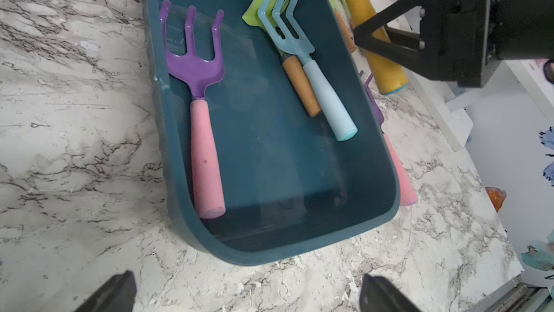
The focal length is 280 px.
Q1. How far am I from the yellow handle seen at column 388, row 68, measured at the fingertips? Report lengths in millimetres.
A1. Something like 195 millimetres.

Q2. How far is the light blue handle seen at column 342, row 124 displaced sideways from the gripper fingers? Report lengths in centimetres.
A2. 11.1 centimetres right.

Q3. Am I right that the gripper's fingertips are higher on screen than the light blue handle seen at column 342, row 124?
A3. No.

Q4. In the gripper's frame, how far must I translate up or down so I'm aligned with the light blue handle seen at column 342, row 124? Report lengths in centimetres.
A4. Move 5.0 centimetres down.

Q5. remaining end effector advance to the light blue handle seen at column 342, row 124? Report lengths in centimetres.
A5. It's 22.6 centimetres.

